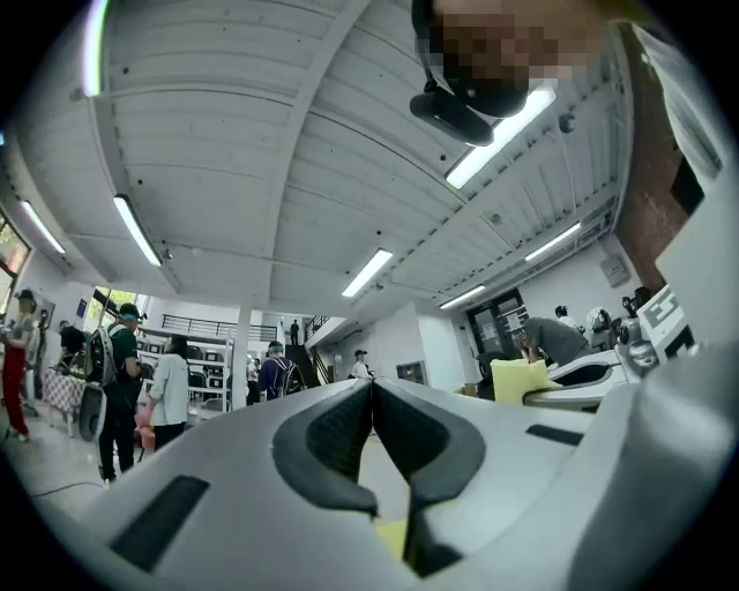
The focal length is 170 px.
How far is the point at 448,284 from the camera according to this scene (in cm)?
384.5

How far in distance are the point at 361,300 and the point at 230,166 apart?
324.9 centimetres

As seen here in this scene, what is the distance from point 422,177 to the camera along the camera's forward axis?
151.5cm

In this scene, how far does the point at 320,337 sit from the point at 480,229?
4.879m

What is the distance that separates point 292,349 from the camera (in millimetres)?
5569

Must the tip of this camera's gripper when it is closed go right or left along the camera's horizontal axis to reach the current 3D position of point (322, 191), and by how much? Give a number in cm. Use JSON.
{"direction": "left", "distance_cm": 46.3}

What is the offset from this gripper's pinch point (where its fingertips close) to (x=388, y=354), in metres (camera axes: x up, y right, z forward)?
(-1.526, 0.509, 4.229)

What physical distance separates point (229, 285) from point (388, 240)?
289.2 centimetres

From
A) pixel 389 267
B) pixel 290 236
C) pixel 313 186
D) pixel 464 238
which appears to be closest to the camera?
pixel 313 186

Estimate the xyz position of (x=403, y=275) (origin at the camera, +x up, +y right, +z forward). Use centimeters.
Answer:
(32.0, 59.3, 290.1)

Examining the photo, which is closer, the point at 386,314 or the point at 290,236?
the point at 290,236

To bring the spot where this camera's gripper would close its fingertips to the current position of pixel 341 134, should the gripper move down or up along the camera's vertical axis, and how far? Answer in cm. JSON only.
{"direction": "up", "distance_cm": 133.5}

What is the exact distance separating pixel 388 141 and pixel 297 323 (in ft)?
18.768

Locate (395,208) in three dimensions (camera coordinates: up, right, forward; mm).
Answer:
(980, 307, 1851)

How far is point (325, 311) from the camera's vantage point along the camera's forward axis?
382.0 cm

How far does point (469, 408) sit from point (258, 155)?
187.7 cm

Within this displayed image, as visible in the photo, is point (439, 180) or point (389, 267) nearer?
point (439, 180)

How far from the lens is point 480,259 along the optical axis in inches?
117.86

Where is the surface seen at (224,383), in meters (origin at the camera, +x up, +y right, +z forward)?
(-1.344, -2.150, 1.984)

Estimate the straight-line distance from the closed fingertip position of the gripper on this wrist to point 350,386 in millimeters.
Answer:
24

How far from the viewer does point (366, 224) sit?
2025 millimetres

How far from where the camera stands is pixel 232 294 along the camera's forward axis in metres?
2.923

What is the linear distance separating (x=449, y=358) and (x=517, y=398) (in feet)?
14.402

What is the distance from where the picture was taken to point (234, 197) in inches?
54.22

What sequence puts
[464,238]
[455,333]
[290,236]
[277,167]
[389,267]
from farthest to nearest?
[455,333]
[389,267]
[464,238]
[290,236]
[277,167]

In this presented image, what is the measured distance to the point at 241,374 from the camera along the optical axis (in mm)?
2503
